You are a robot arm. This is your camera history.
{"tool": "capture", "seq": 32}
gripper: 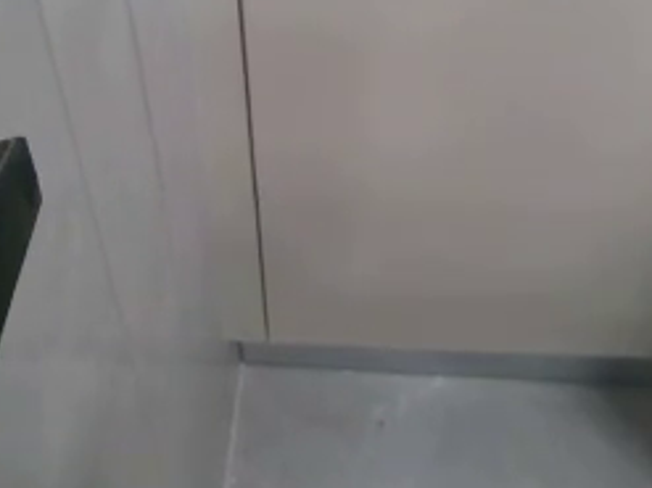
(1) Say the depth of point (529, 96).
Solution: I'd estimate 56.1 centimeters.
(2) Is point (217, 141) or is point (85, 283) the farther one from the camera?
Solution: Point (217, 141), I'd say.
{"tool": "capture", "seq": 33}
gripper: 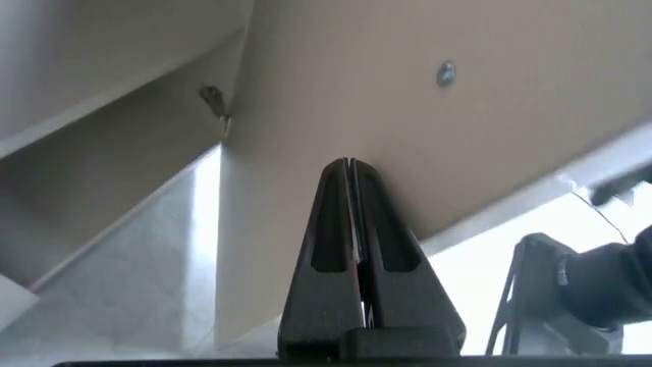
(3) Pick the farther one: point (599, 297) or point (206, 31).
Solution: Point (206, 31), by depth.
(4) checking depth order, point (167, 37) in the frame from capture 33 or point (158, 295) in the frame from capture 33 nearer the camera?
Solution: Point (167, 37) in the frame from capture 33.
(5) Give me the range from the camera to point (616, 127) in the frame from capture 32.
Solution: Around 58.0 centimeters.
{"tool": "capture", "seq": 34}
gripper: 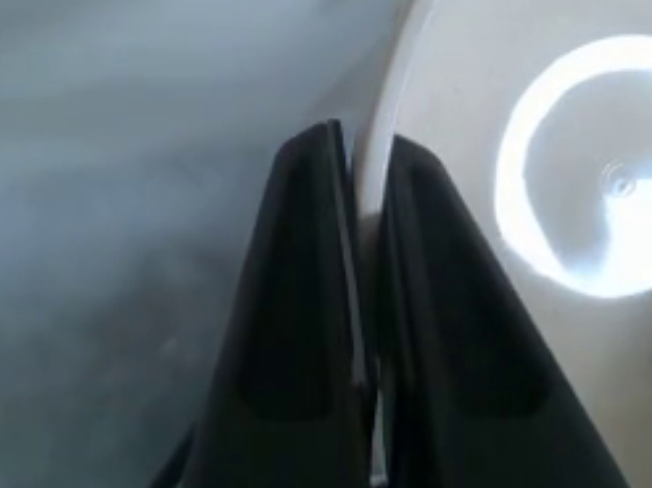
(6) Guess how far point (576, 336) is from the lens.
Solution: Approximately 17.9 centimeters.
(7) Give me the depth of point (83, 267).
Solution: 86.6 centimeters or so.
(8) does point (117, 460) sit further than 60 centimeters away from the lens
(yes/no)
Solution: yes
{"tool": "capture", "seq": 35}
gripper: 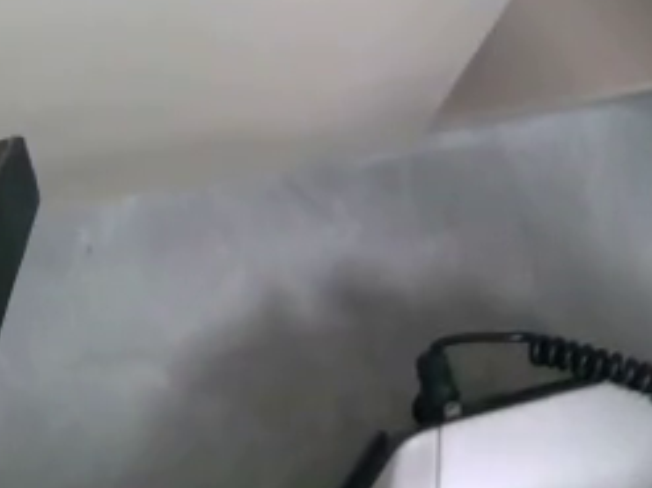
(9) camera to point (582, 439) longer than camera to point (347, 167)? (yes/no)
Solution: no
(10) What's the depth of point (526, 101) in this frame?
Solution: 75.6 centimeters or so.
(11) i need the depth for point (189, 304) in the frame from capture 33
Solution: Its depth is about 64.7 centimeters.
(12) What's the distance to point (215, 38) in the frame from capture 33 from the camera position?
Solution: Point (215, 38) in the frame from capture 33 sits about 44.2 centimeters away.
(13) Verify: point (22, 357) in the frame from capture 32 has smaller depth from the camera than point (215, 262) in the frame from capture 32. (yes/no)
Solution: yes
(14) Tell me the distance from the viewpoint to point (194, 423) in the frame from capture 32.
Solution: Point (194, 423) in the frame from capture 32 sits about 62.0 centimeters away.
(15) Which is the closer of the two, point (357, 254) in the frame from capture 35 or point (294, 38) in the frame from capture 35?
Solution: Point (294, 38) in the frame from capture 35 is nearer the lens.
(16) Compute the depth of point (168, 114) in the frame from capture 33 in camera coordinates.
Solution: The depth is 66.7 centimeters.
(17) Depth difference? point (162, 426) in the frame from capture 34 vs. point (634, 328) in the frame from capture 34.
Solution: It's 70.3 centimeters deeper.
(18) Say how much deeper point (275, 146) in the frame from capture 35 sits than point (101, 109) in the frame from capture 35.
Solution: Roughly 14.2 centimeters.
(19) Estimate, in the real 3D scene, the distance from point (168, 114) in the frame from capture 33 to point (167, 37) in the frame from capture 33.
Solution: Around 29.7 centimeters, point to point.
